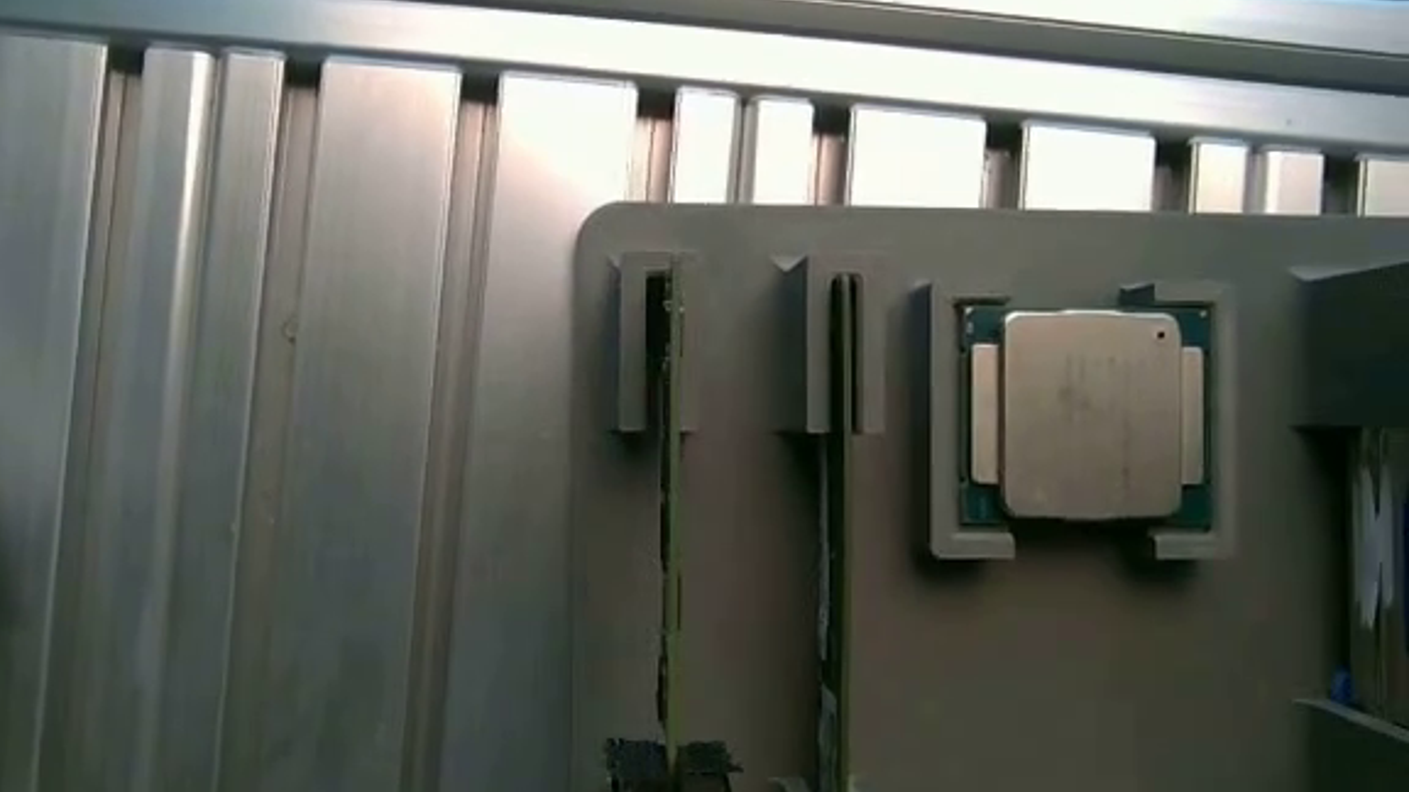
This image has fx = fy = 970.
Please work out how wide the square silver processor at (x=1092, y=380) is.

1.5 inches

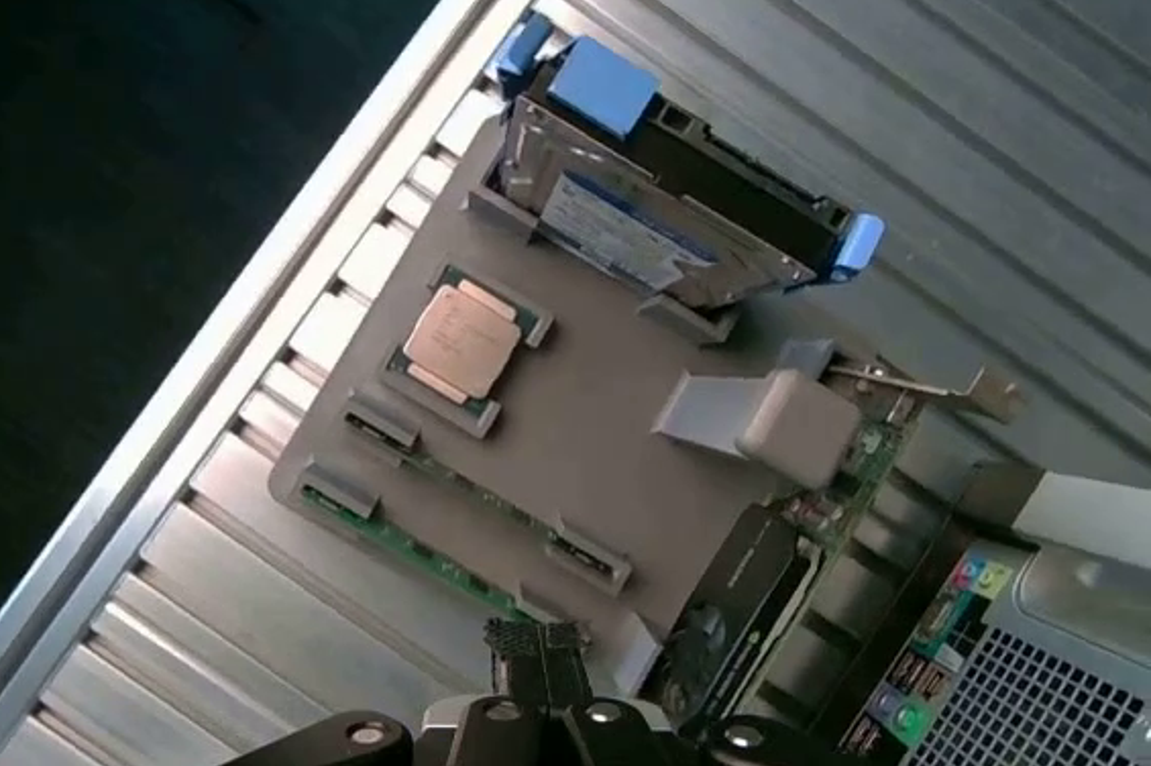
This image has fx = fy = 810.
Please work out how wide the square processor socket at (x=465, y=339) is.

1.7 inches

